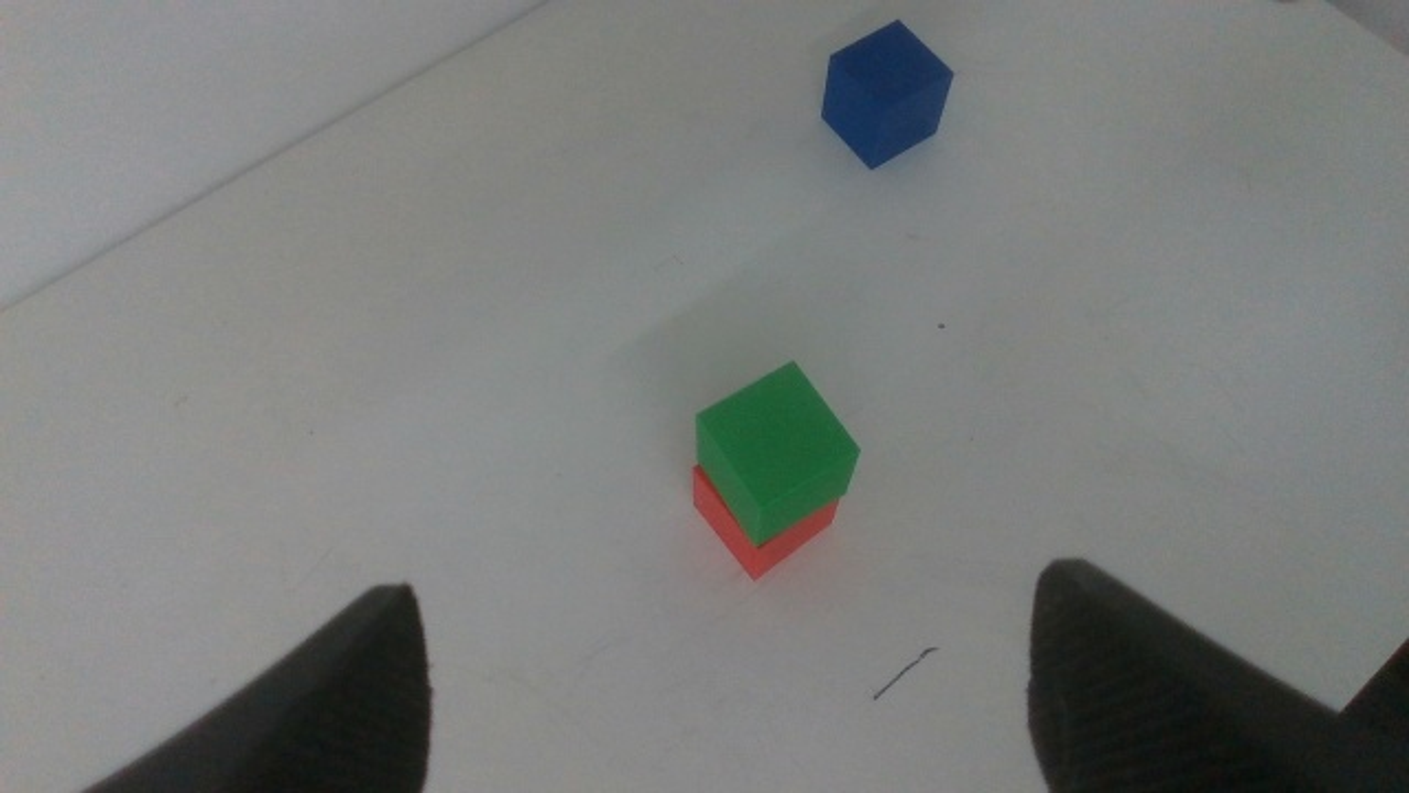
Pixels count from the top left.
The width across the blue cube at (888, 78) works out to 6.8 cm.
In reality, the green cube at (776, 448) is 5.8 cm wide.
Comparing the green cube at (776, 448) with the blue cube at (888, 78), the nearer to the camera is the green cube.
